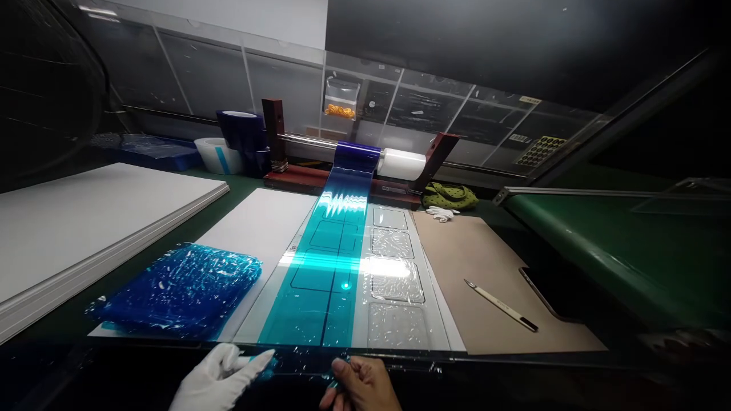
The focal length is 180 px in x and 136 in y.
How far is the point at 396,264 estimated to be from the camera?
1.435 feet

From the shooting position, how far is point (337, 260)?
1.367 feet

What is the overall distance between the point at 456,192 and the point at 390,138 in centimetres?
40.6

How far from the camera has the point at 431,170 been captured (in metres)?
0.584

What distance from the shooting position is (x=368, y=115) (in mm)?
592

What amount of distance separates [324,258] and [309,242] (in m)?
0.066

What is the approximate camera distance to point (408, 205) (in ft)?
1.941

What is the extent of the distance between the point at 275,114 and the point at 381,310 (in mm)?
674

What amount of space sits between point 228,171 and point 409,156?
64.3 cm

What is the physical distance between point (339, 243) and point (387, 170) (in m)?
0.335

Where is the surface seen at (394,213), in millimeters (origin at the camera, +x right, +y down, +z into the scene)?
(113, 38, 625)

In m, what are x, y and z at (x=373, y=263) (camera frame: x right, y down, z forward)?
(0.028, 0.187, 0.430)

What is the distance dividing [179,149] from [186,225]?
41.3cm

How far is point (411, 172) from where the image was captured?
1.889 feet

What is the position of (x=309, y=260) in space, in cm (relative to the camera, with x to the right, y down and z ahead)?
(-12.1, 16.6, 40.1)

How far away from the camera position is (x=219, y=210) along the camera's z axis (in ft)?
1.585

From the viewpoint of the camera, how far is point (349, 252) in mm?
450

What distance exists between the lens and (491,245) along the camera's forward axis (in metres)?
0.566
